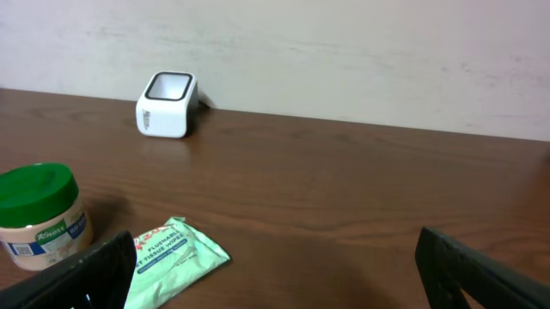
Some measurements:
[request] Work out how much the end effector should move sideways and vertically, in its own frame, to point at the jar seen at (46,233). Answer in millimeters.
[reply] 193mm to the left, then 88mm down
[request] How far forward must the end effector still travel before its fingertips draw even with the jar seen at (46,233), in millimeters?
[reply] 112mm
